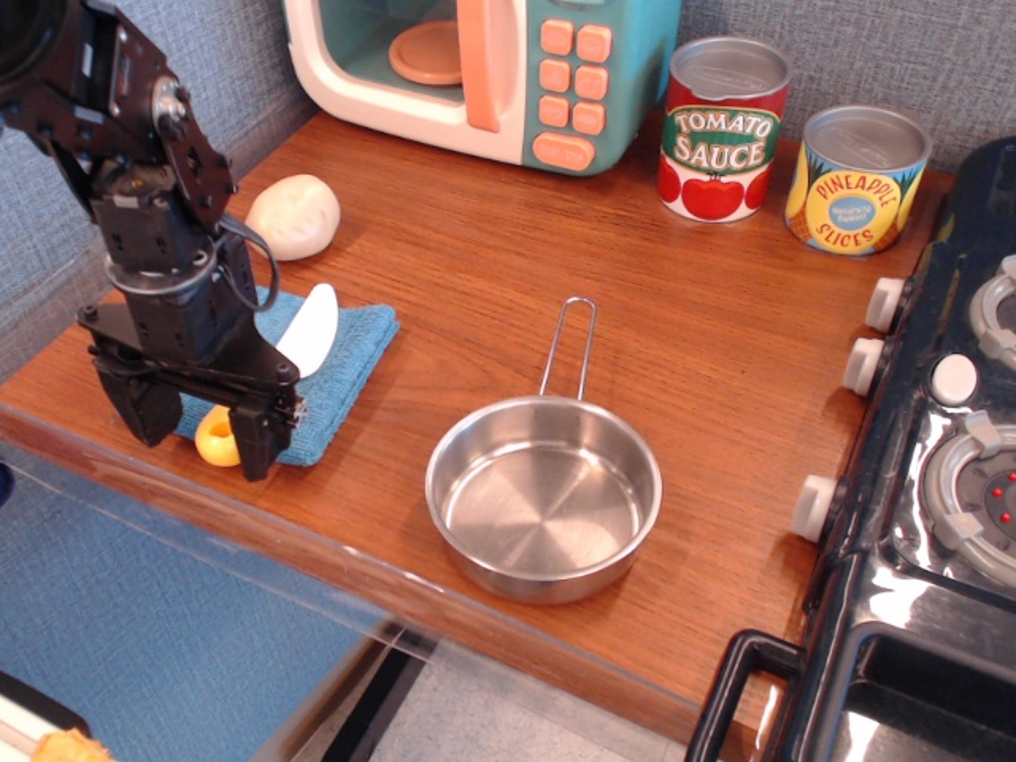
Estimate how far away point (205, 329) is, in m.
0.39
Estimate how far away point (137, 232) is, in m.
0.35
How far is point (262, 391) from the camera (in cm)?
39.5
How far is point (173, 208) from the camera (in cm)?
34.2
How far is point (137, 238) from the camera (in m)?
0.35
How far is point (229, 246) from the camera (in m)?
0.39
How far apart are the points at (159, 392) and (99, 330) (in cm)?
4.4
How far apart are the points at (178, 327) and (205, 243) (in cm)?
3.4
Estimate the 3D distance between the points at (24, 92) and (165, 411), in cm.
22.0
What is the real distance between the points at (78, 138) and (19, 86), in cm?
6.2
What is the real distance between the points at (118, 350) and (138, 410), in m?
0.03
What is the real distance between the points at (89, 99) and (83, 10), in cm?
2.5
